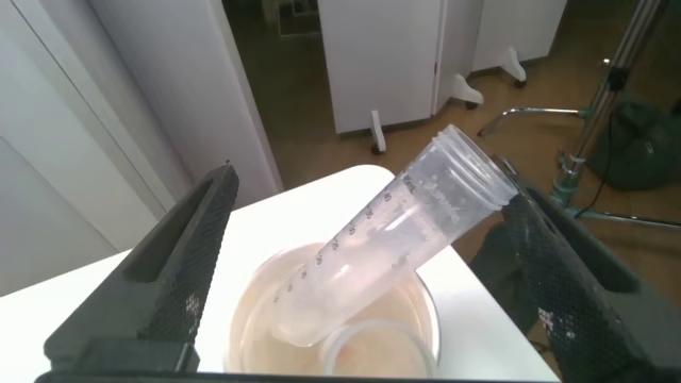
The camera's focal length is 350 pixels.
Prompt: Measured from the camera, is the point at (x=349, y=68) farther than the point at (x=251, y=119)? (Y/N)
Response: Y

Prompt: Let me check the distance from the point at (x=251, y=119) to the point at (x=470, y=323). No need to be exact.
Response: 0.77 metres or so.

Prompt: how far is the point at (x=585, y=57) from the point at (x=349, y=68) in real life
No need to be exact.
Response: The distance is about 1.20 metres.

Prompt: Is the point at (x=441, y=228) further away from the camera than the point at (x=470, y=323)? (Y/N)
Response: N

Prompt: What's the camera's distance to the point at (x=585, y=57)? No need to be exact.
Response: About 1.60 metres from the camera.

